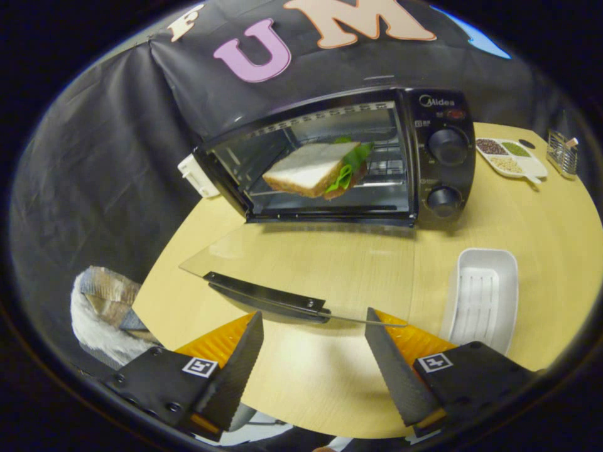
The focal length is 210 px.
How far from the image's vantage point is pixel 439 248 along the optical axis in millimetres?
212

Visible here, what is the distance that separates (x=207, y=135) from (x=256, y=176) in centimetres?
68.2

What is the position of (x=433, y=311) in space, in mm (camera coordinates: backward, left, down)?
(-171, -142, 106)

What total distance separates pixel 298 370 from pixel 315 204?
267 mm

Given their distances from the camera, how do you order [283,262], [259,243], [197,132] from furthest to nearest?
1. [197,132]
2. [259,243]
3. [283,262]

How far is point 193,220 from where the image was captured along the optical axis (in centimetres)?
54.5

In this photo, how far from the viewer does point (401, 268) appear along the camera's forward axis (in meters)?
0.219

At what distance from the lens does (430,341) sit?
0.079 m

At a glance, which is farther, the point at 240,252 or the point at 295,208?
the point at 240,252

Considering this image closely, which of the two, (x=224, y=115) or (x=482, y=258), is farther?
(x=224, y=115)

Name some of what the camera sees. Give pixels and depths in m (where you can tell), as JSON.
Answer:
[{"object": "small wire holder", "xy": [562, 153]}, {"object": "empty white ribbed tray", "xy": [482, 297], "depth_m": 0.143}, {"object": "black toaster oven", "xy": [440, 159], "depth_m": 0.135}, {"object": "white divided dish", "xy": [510, 157]}, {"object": "fluffy cushioned seat", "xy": [101, 307]}, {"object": "round wooden table", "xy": [543, 219]}]

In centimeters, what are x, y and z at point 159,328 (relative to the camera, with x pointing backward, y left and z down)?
(-32.3, 32.4, 25.4)

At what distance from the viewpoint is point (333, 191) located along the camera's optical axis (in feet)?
0.721

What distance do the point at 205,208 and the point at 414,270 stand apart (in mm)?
544

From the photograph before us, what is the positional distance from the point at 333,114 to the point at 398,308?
0.235 m

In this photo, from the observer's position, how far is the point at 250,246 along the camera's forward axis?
355 millimetres

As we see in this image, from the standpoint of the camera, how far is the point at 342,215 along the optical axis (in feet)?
0.889

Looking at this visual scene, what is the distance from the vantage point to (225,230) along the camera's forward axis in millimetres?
427
